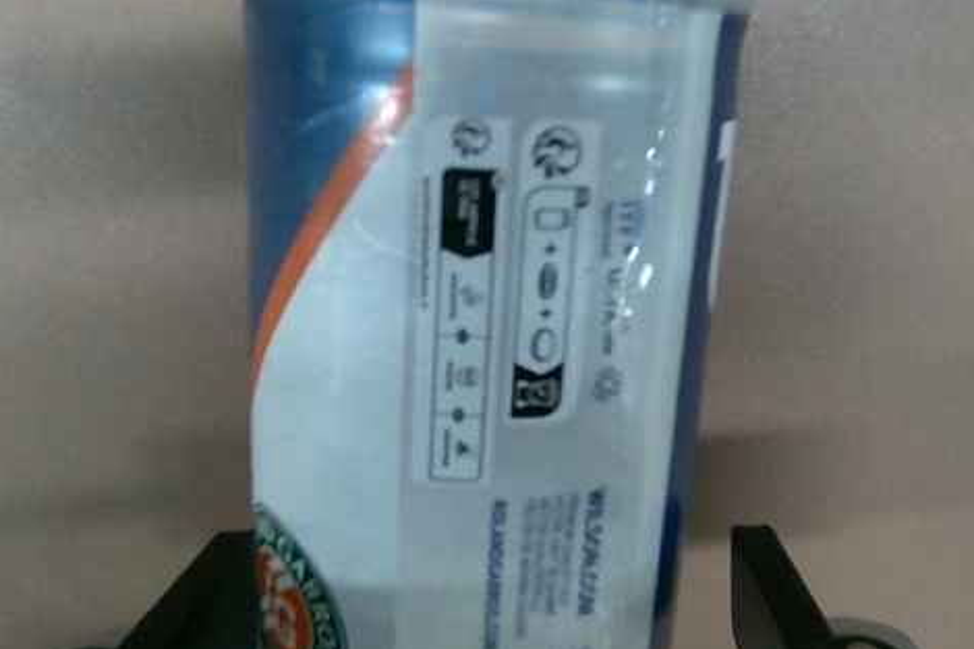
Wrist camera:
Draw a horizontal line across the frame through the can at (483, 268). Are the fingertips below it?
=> yes
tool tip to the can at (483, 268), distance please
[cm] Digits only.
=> 9
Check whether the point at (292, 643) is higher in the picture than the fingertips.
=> no
